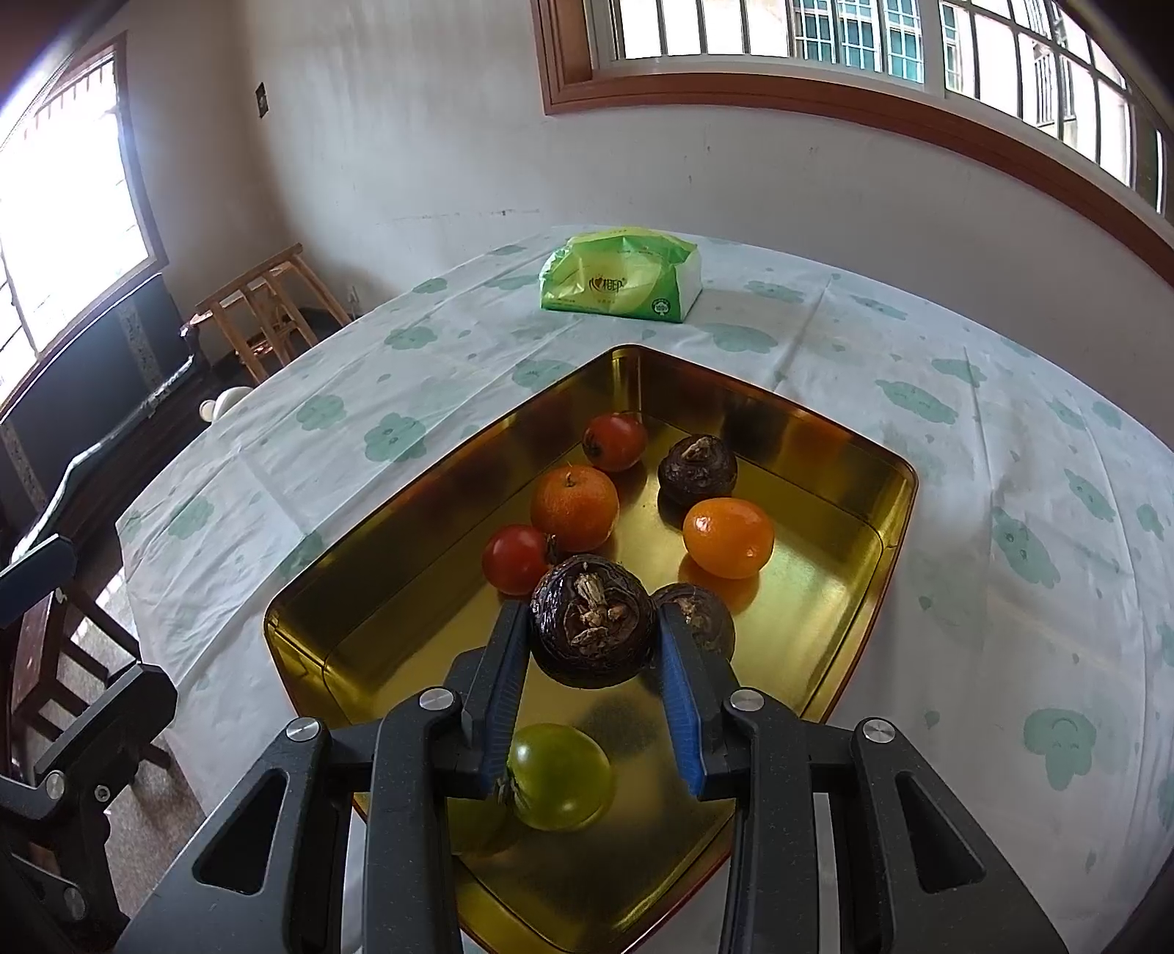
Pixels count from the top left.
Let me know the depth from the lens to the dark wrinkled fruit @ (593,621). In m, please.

about 0.109 meters

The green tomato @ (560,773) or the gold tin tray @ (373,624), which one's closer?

the green tomato

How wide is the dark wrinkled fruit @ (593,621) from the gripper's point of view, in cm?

about 3.2 centimeters

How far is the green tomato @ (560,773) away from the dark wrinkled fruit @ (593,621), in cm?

about 5.5 centimeters

